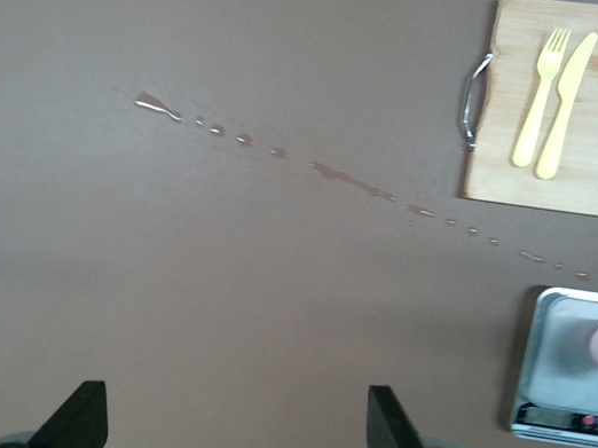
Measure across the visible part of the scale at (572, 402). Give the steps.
True span ~ 20.2 cm
Edges: (566, 443), (588, 291)
Span in pixels = sqrt((588 - 566)**2 + (443 - 291)**2) = 154 px
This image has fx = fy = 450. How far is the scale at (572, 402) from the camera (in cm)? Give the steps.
Distance = focal length * true span / span in pixels = 450 * 20.2 / 154 = 59.0 cm
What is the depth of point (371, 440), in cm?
14.3
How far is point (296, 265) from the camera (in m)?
0.59
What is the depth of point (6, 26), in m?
0.57
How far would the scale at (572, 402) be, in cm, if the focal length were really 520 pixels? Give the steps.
Distance = focal length * true span / span in pixels = 520 * 20.2 / 154 = 68.2 cm
